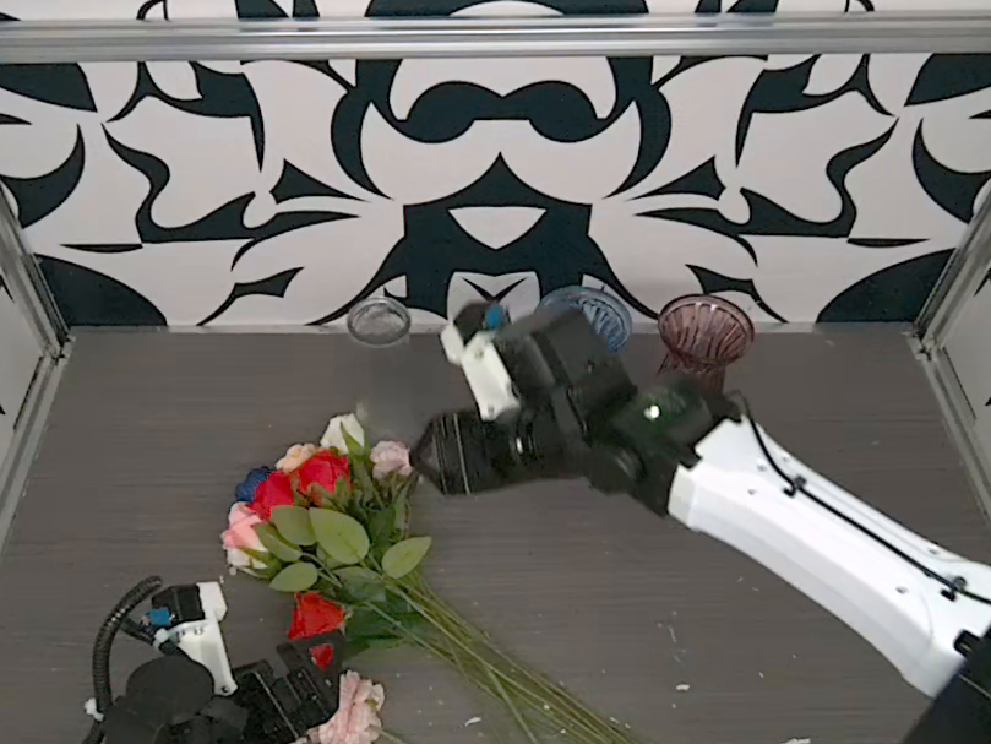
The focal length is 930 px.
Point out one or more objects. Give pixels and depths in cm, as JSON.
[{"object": "mixed artificial flower bouquet", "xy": [422, 693], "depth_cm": 91.8}]
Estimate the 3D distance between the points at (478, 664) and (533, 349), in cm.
39.4
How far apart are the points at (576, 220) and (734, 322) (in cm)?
28.1
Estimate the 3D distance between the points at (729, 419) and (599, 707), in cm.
43.7
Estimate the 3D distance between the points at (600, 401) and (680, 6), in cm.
55.0
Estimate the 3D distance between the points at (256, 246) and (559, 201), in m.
0.390
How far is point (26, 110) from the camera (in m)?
1.027
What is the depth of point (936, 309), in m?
1.244
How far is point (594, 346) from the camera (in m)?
0.622
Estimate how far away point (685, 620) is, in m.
0.973
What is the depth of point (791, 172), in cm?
111.5
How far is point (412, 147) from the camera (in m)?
1.077
